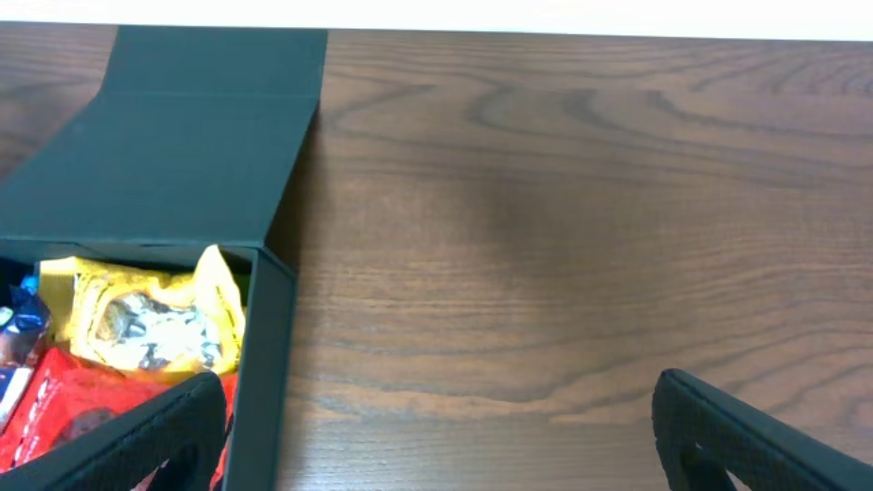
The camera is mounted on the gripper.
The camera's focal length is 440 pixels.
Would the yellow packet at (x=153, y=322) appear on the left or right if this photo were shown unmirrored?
left
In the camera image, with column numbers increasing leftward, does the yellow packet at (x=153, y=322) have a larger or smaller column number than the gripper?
larger
